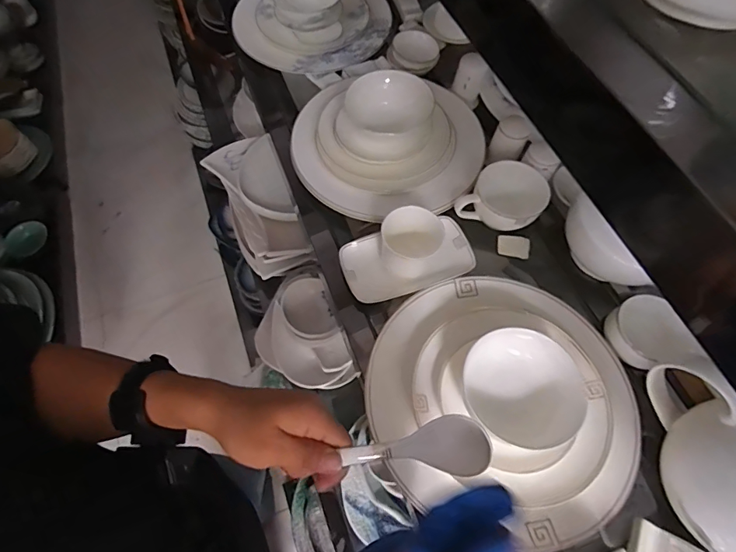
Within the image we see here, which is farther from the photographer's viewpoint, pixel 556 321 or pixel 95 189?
pixel 95 189

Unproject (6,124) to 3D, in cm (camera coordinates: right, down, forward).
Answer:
(-134.8, -56.3, 153.2)

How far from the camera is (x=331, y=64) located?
705mm

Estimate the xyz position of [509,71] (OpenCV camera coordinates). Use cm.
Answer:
(60.7, -88.7, 198.6)

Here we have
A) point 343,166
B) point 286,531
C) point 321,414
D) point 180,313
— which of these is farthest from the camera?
point 180,313

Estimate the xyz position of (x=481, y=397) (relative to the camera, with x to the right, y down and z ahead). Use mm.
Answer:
(113, 123, 459)

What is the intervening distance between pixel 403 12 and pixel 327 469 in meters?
0.763

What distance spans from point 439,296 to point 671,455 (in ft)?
0.867

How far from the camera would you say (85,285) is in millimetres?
1729

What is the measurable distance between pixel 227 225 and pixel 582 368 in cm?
130.4

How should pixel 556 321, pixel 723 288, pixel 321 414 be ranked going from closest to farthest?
pixel 321 414
pixel 723 288
pixel 556 321

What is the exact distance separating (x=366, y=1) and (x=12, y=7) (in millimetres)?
2031

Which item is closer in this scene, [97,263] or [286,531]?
[286,531]

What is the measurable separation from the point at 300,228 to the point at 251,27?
344mm

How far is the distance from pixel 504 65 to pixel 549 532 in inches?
78.74

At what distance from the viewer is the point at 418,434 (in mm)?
333

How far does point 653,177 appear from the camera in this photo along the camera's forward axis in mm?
1599

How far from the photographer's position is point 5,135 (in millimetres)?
1516

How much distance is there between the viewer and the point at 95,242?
68.28 inches

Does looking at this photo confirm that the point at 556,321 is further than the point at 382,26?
No

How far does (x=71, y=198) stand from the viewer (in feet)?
5.650

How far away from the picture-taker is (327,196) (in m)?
0.600

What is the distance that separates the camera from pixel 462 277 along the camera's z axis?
0.543 m
